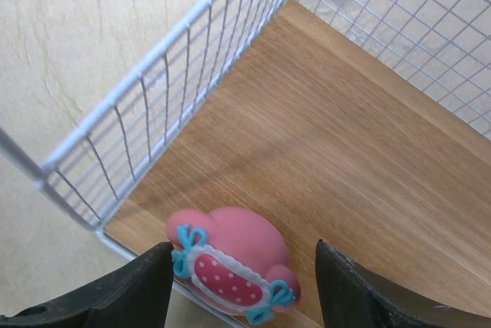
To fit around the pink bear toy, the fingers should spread 4.2 centimeters.
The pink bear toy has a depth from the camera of 11.3 centimeters.
